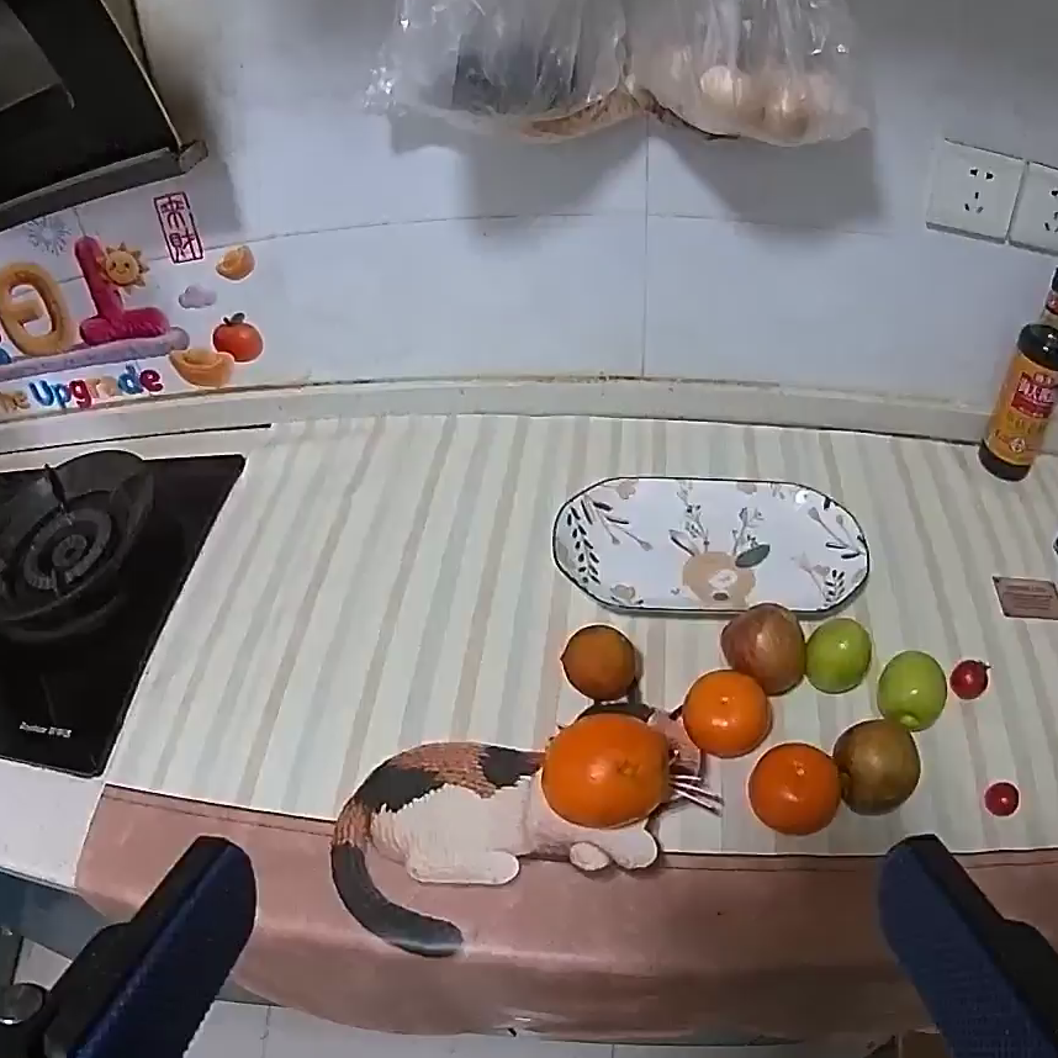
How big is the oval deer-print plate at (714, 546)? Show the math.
Real size ≈ 27.7 cm
Opposite edges: (552, 541), (868, 550)
Size in pixels = √((868 − 552)² + (550 − 541)²) = 316 px
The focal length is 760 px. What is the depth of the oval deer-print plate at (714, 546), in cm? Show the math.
Depth = focal length × real size / size in pixels = 760 × 27.7 / 316 = 66.6 cm
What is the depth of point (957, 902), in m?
0.090
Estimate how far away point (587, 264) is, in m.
0.655
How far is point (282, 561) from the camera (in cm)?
67.3
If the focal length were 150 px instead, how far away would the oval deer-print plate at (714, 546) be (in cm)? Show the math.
Depth = focal length × real size / size in pixels = 150 × 27.7 / 316 = 13.1 cm
